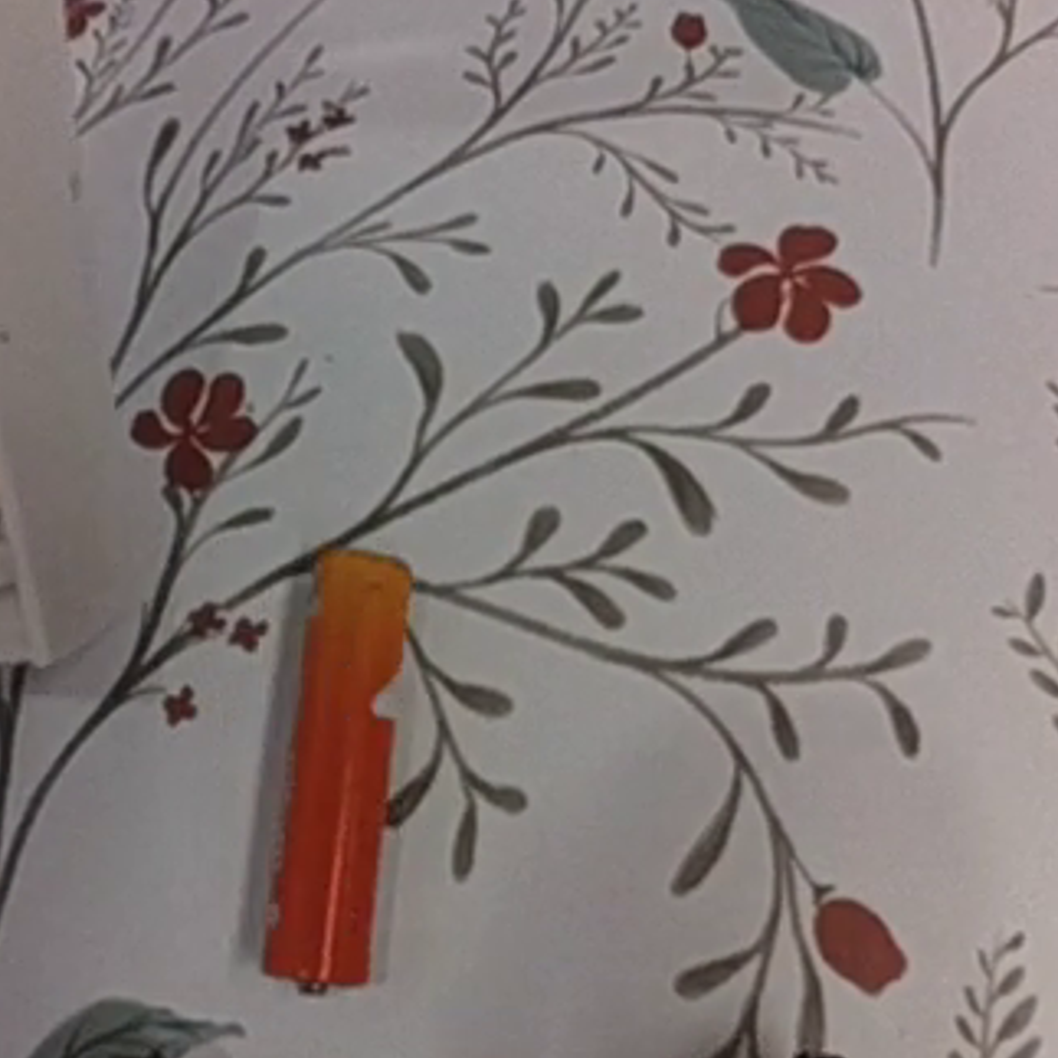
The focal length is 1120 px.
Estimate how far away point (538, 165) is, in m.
0.144
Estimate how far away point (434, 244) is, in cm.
14.0
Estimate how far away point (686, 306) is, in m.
0.134
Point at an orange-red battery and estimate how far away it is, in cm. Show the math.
Pixel: (325, 892)
Endpoints: (314, 991), (361, 554)
Apparent span = √((361 − 314)² + (991 − 554)²) = 440 px
Physical span ≈ 4.4 cm
Depth = focal length × physical span ÷ apparent span = 1120 × 4.4 ÷ 440 = 11.2 cm
